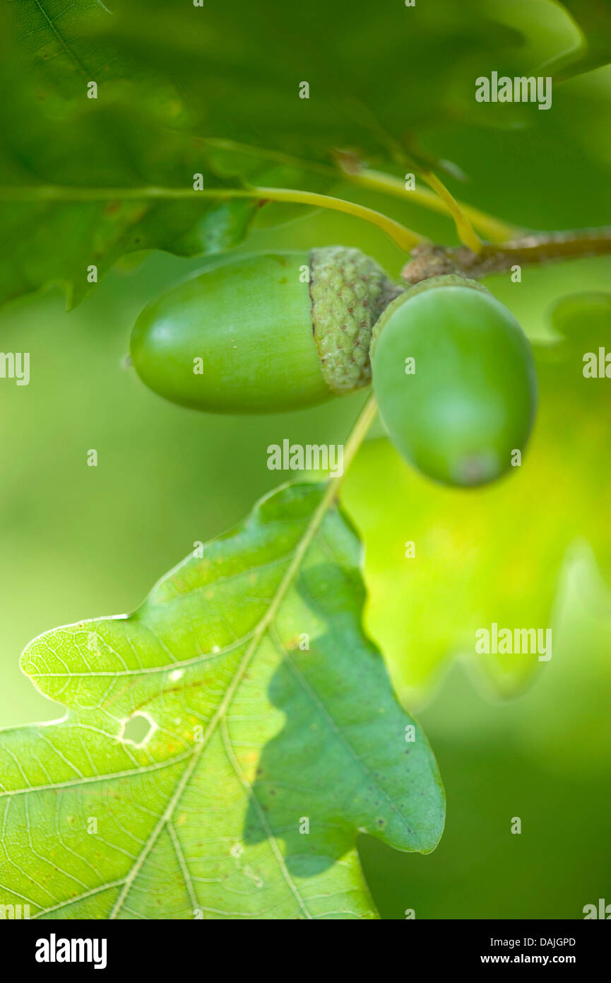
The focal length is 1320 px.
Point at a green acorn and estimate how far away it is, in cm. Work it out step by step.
Position in the image: (264, 332)
Edges: (133, 362), (400, 289)
Span in the image = √((400 - 133)² + (362 - 289)²) = 277 px
Physical span ≈ 2.9 cm
Depth = focal length · physical span / span in the image = 1320 · 2.9 / 277 = 13.8 cm
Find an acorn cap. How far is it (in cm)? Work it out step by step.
Position in the image: (347, 312)
Edges: (345, 246), (347, 391)
Span in the image = √((347 - 345)² + (391 - 246)²) = 145 px
Physical span ≈ 1.6 cm
Depth = focal length · physical span / span in the image = 1320 · 1.6 / 145 = 14.6 cm
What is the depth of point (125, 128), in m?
0.13
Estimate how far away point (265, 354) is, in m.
0.14
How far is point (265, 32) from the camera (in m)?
0.13
